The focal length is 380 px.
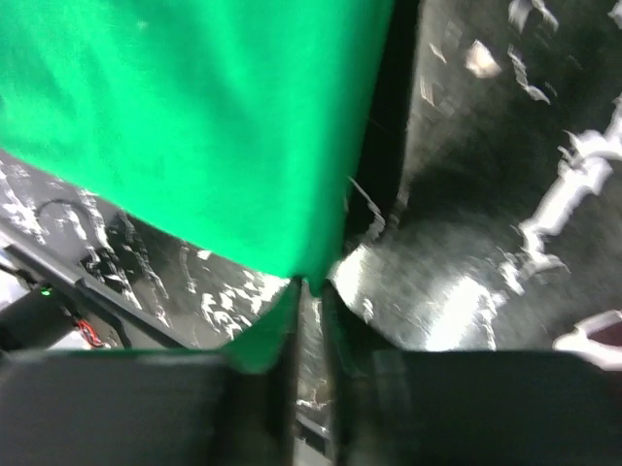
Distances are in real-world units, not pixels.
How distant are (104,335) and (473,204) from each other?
1.398ft

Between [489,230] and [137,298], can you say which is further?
[137,298]

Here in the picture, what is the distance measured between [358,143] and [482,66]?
4.2 cm

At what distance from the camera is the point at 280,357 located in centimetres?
7.5

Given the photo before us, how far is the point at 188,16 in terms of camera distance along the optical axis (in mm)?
115

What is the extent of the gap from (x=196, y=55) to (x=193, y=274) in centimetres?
15.3

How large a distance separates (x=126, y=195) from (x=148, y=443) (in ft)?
0.551

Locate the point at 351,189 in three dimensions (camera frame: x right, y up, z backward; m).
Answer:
(0.013, 0.017, -0.138)

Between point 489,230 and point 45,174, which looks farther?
point 45,174

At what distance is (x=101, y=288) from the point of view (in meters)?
0.364

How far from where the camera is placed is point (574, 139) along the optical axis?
0.094 metres

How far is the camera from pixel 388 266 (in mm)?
151

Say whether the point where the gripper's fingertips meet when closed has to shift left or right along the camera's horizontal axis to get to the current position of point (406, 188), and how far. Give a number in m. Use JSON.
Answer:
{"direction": "right", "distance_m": 0.033}

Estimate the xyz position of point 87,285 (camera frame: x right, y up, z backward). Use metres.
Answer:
(-0.231, -0.050, -0.384)

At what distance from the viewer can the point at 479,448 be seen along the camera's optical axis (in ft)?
0.096

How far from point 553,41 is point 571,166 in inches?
1.24

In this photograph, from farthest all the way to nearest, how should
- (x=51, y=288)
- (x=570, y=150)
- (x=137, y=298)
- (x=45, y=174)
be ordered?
1. (x=51, y=288)
2. (x=137, y=298)
3. (x=45, y=174)
4. (x=570, y=150)

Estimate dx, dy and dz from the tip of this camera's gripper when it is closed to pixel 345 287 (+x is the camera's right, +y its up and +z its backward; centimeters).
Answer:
(1.6, -0.4, -2.4)

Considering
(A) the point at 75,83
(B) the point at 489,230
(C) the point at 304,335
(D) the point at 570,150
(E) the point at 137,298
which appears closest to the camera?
(D) the point at 570,150

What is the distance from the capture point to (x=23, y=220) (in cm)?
37.5

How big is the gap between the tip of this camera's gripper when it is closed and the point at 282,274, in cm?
1.5

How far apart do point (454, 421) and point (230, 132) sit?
0.119m

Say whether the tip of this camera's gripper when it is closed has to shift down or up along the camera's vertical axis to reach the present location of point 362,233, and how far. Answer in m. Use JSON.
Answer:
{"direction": "up", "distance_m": 0.021}

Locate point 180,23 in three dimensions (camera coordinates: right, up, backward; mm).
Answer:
(-42, 67, -118)

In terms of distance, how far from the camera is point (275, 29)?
104 millimetres

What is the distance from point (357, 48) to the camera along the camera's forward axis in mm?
99
